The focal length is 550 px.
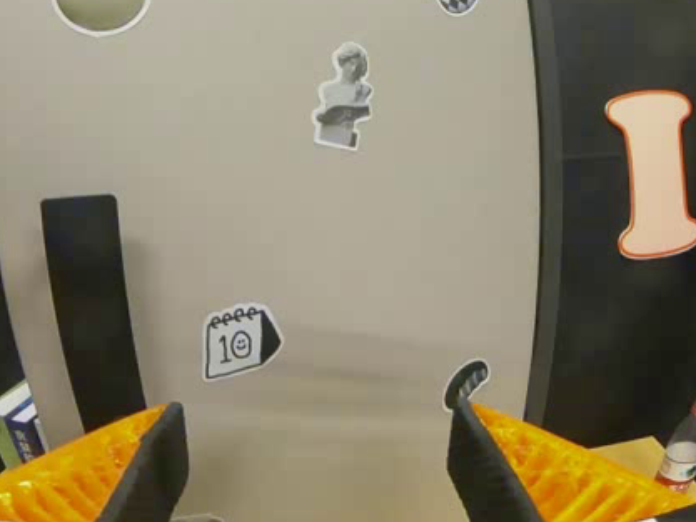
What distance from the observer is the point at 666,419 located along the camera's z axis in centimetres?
87.8

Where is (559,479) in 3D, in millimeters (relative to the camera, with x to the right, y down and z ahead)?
(47, 57, 106)

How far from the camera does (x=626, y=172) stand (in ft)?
2.653

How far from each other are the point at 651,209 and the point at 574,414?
429 millimetres

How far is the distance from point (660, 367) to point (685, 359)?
0.179 ft

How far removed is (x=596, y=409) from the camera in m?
0.885

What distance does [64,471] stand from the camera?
10.6 cm

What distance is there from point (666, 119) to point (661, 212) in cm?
18.2

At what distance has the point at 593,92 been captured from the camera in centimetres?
79.0

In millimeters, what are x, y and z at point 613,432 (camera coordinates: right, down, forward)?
(491, 380, 892)

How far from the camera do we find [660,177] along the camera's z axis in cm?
80.6

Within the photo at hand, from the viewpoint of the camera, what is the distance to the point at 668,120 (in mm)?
788

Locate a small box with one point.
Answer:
[19,426]

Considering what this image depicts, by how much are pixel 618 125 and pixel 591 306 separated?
343 millimetres

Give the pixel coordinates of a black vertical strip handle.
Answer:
[92,311]

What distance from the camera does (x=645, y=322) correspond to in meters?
0.850
